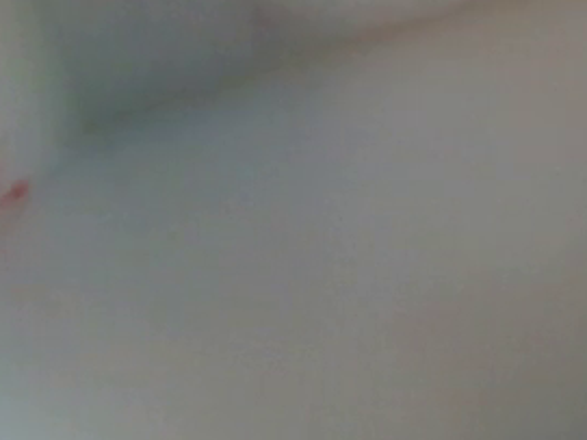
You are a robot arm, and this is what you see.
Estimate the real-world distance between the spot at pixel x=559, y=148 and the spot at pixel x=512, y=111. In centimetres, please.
0.7 cm
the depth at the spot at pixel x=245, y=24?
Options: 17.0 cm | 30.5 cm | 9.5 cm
9.5 cm
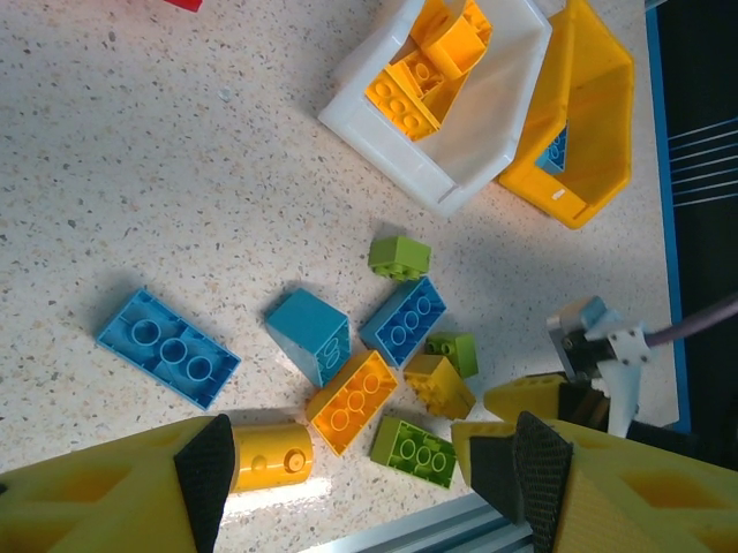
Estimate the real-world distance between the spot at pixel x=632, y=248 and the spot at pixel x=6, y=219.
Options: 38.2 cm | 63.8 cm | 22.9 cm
63.8 cm
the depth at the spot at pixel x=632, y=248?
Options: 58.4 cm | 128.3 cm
58.4 cm
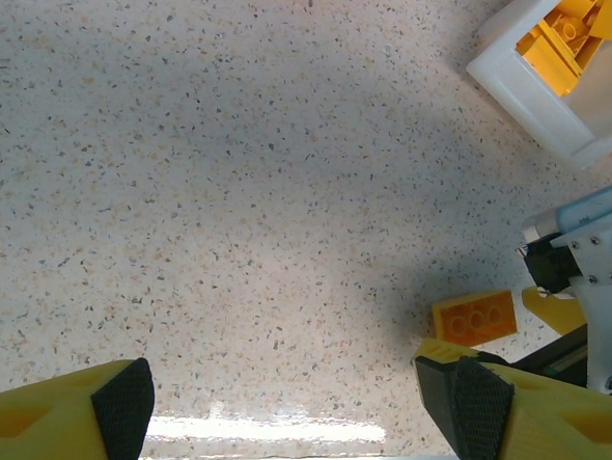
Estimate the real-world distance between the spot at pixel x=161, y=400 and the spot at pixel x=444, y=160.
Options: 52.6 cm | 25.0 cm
25.0 cm
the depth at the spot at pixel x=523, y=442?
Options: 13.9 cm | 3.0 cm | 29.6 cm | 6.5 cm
6.5 cm
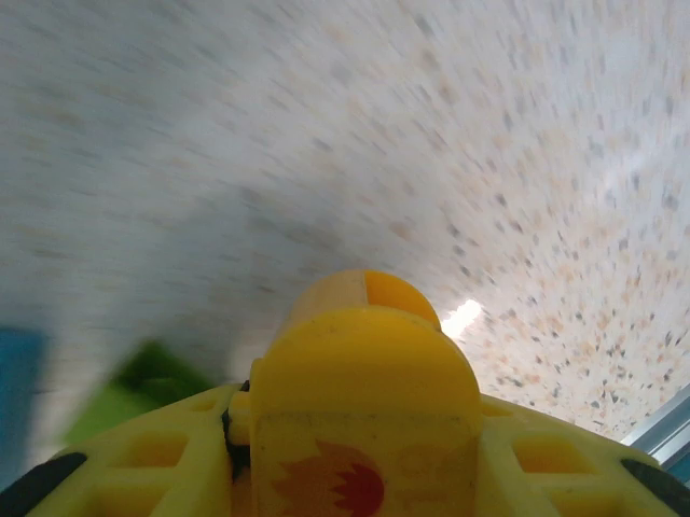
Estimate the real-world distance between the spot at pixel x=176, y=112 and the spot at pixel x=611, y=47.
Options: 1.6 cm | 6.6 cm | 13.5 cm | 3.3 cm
13.5 cm
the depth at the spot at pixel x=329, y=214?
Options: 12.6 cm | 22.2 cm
12.6 cm
